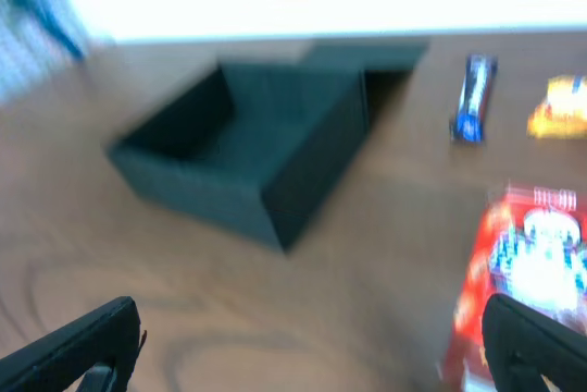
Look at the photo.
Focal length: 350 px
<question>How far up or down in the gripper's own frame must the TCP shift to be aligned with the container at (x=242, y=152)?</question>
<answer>down 0.060 metres</answer>
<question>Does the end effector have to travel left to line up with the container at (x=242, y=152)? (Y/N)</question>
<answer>Y</answer>
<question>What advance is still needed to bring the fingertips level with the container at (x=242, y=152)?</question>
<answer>0.334 metres</answer>
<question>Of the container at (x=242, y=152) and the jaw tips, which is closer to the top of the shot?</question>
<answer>the container at (x=242, y=152)</answer>
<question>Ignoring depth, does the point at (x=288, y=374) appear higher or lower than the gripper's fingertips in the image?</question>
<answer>lower</answer>
